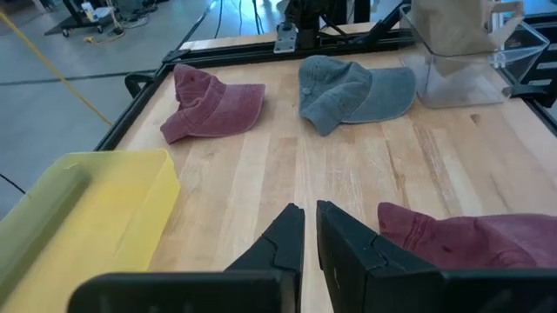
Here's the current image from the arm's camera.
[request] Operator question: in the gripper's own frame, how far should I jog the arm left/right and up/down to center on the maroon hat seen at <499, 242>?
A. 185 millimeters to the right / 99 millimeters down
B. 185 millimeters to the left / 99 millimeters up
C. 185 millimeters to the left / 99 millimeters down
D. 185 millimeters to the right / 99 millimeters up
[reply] A.
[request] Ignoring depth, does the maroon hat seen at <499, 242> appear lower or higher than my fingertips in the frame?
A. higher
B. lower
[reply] B.
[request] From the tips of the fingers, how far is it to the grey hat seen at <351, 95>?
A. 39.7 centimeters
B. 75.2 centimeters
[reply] A.
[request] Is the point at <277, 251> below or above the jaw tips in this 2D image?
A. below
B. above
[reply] A.
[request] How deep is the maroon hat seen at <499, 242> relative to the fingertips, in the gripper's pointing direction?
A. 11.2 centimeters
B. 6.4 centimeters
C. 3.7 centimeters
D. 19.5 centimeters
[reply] A.
